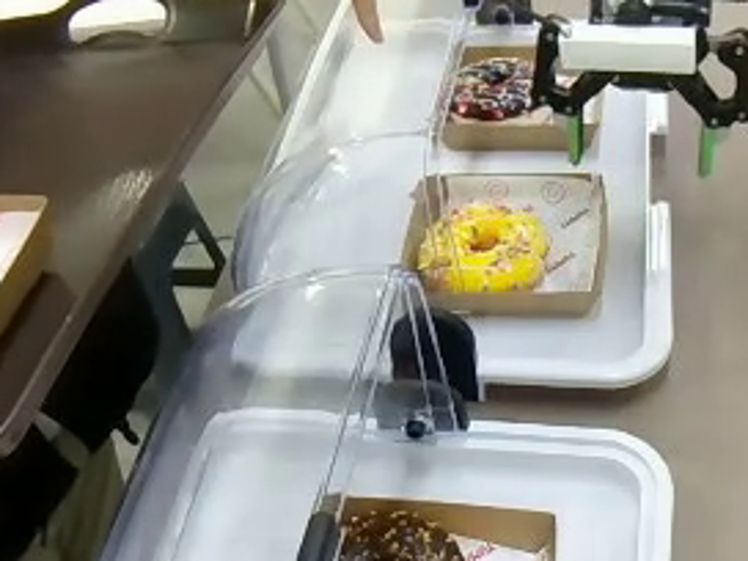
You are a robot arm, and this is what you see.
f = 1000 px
Side to side, the width of the yellow sprinkled donut is about 3.5 inches.
From the camera's viewpoint, the closer of the dark tray and the yellow sprinkled donut is the dark tray.
